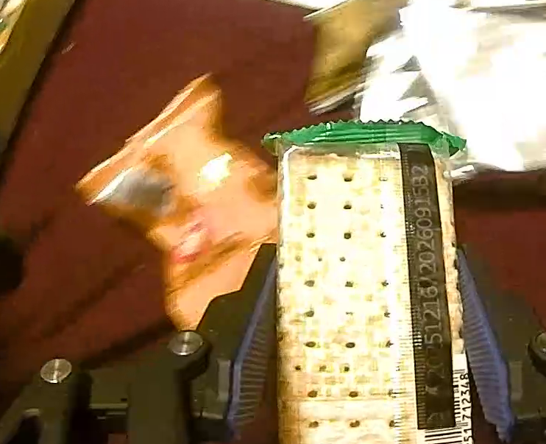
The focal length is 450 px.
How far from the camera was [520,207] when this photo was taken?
13.7 centimetres

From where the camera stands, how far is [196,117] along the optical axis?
16.0 cm

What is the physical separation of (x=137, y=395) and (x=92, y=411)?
1.5 cm

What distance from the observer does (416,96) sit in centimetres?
13.8

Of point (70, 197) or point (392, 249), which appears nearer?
point (392, 249)

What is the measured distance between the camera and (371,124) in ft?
0.38

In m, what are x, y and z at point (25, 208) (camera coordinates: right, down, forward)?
(-0.125, -0.001, 0.203)

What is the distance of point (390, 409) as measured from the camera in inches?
3.71

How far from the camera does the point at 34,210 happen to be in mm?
201

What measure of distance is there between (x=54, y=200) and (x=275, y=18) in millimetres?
143

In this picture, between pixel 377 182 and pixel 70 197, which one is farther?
pixel 70 197

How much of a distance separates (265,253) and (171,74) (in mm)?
139

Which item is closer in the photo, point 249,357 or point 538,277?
point 249,357

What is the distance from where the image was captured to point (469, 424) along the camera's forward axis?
92 mm

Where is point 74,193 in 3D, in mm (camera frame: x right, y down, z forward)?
(-94, -9, 198)

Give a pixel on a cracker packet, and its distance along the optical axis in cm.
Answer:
[369, 303], 10.3 cm

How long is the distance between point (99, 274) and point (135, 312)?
0.03 metres

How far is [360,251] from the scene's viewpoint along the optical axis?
0.11 m
